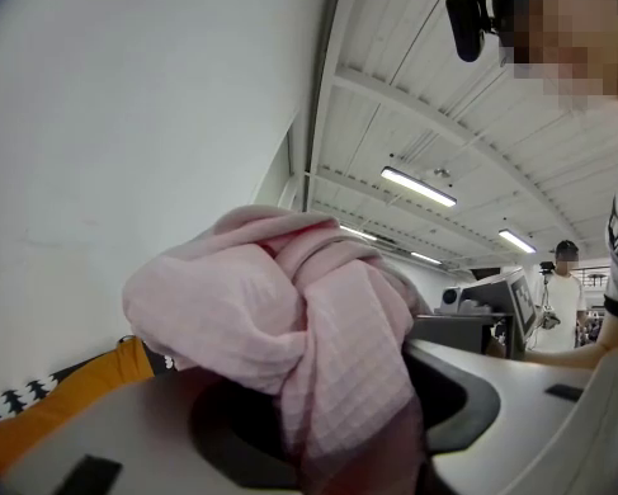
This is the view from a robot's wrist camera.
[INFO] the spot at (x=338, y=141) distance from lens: 2.3 metres
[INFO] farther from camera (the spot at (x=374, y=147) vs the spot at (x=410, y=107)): the spot at (x=374, y=147)
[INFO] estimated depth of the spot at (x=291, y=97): 1.6 metres
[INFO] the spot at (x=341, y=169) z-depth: 2.9 metres
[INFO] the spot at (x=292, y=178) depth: 3.2 metres
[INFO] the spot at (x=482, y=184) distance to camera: 2.0 metres
